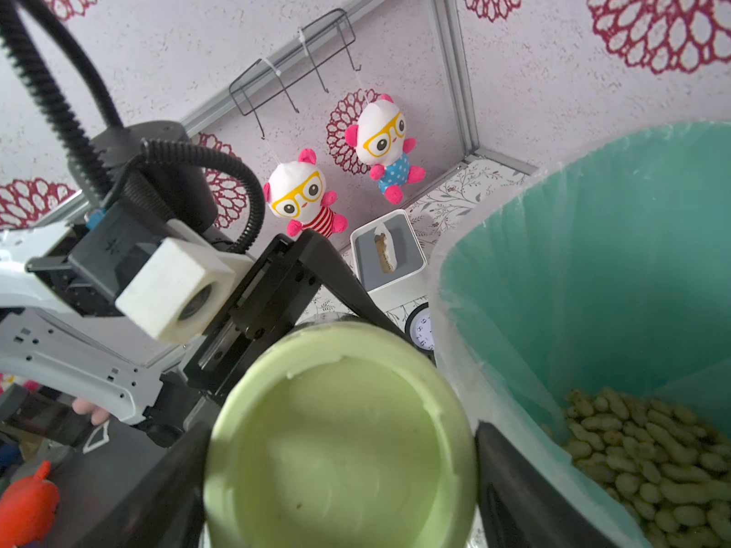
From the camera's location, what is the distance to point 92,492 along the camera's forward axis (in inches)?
22.56

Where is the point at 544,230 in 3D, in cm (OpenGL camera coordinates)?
(13.8, 3.2, -24.7)

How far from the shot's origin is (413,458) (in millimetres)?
87

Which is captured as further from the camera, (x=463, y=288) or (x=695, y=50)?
(x=695, y=50)

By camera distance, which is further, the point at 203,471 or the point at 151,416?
the point at 151,416

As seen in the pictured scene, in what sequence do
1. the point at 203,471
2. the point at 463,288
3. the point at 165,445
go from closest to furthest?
the point at 203,471 < the point at 463,288 < the point at 165,445

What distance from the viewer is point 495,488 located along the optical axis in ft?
0.279

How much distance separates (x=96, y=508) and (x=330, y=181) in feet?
2.494

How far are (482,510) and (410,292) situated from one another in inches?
17.56

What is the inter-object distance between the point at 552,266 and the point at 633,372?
5.68 inches

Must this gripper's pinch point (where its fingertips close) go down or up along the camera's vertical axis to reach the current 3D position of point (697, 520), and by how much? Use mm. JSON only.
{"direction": "down", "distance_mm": 117}

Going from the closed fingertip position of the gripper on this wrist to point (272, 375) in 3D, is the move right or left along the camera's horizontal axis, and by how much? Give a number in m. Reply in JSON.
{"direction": "left", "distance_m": 0.019}

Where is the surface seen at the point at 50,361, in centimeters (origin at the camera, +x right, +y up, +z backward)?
(-37.9, -9.8, -34.3)

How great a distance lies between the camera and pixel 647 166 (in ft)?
0.746

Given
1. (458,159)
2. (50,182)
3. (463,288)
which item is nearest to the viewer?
(463,288)

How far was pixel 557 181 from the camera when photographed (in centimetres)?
23.2

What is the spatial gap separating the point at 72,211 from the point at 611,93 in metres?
0.910

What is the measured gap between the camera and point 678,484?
255 millimetres

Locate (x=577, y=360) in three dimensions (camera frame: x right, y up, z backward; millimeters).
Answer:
(209, -79, -322)

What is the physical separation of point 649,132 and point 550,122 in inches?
16.39

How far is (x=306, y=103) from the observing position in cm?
60.7

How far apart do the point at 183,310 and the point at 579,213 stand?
0.273 metres

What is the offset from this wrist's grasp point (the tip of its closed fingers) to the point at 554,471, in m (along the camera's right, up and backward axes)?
(0.081, -0.024, -0.033)

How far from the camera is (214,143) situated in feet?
1.908

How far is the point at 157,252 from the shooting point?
0.348 ft

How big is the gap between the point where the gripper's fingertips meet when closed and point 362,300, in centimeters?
9.8

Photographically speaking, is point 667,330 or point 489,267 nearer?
point 489,267
